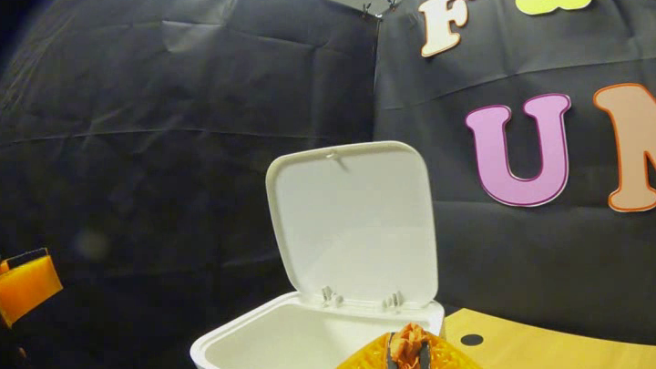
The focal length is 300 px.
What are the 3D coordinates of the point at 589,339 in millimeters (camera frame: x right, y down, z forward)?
(571, 383, 389)

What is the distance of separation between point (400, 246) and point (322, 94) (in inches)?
42.06

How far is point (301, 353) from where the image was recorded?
1.061ft

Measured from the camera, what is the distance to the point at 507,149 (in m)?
0.71

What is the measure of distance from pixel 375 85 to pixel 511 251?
3.403 feet

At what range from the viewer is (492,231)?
735 mm

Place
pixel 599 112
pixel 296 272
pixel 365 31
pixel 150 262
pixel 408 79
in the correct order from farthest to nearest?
pixel 365 31 → pixel 408 79 → pixel 150 262 → pixel 599 112 → pixel 296 272

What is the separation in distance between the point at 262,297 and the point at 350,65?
3.895 ft

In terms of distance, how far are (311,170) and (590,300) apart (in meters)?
0.69

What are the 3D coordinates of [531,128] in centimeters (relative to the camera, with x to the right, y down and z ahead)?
(50.9, -18.6, 63.8)

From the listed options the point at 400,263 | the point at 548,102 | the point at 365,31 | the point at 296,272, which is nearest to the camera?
the point at 400,263

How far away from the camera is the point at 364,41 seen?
1.38 metres

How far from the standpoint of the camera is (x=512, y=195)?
68.5 centimetres

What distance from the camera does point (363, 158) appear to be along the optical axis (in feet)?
1.00

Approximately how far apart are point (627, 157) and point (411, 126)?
768 millimetres

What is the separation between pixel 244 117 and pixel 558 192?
41.10 inches

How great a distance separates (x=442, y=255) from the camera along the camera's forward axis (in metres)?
0.90

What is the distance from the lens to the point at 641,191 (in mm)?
366

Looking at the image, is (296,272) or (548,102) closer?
(296,272)

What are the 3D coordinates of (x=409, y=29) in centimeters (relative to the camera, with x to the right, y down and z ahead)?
(30.3, -78.8, 113.3)

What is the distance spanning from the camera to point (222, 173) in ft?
3.43

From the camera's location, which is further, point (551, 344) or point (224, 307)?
point (224, 307)

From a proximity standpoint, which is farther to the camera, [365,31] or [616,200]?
[365,31]
